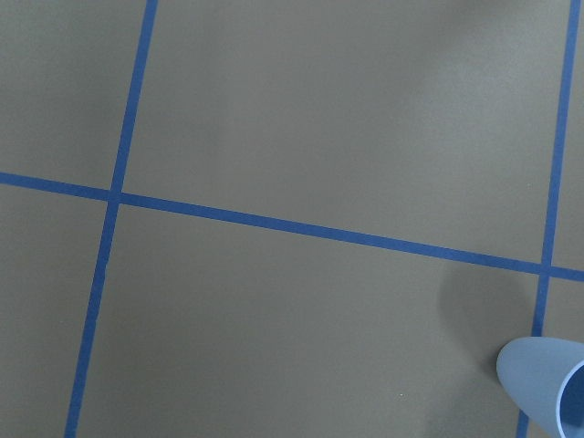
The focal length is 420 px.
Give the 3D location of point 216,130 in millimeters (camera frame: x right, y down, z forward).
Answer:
(-69, -82, 386)

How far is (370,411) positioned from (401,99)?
0.942ft

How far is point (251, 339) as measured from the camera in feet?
1.245

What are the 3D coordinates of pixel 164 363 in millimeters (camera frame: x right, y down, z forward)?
(-113, 126, 375)

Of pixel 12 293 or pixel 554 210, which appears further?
pixel 554 210

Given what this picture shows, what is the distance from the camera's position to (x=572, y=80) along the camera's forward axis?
0.402 meters

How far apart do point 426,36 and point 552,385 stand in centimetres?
31.1

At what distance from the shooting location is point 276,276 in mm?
383

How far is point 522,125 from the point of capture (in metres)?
0.398

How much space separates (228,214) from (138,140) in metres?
0.106

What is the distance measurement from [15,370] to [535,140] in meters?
0.515

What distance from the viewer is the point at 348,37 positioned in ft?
1.296

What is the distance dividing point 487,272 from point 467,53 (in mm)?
206

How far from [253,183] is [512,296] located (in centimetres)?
26.0

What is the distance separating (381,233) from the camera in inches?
15.29

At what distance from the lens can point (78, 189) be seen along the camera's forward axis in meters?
0.379

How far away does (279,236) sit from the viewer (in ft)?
1.262

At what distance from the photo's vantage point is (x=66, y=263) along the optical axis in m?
0.376

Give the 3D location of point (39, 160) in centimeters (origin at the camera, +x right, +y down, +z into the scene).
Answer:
(-22.6, -5.5, 37.8)
